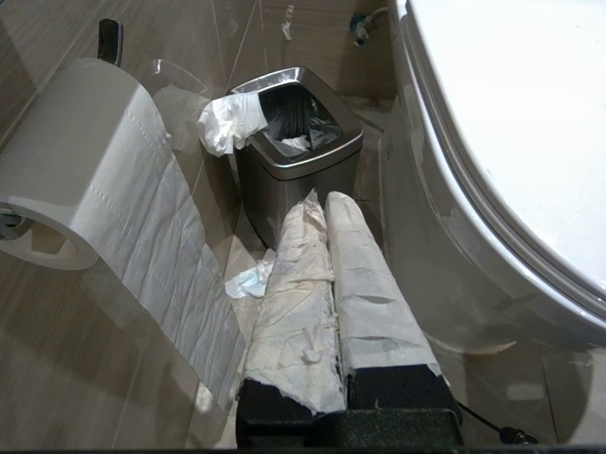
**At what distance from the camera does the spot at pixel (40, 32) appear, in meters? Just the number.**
0.274

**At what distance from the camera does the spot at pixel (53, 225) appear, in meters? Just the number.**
0.185

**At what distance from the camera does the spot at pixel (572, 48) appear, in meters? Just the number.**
0.498

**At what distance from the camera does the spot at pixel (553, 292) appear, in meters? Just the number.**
0.371

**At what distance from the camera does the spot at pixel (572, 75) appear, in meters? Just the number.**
0.476

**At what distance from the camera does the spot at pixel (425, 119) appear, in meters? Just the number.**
0.510

